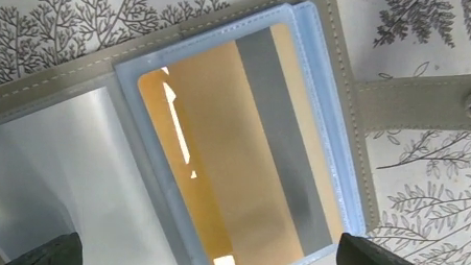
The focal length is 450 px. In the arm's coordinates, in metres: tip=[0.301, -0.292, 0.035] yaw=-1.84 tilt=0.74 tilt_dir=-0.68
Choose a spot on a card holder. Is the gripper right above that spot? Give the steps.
Card holder: pixel (174, 148)
Going straight down, the gripper lands at: (200, 236)
Error right in the image ≈ -0.010 m
Error up in the image ≈ 0.032 m
Image right, in the arm's axes = (cos(yaw), sin(yaw)) = (cos(-1.84), sin(-1.84)) = (-0.266, -0.964)
Image up, in the arm's axes = (-sin(yaw), cos(yaw)) = (0.964, -0.266)
Move = error right · image right + error up · image up = -0.010 · (-0.266, -0.964) + 0.032 · (0.964, -0.266) = (0.034, 0.001) m
New position = tip + move = (0.301, -0.292) + (0.034, 0.001) = (0.335, -0.291) m
Length of the move = √(0.034² + 0.001²) = 0.034 m
Lined up (within 0.02 m)? 0.034 ≥ 0.02, so no
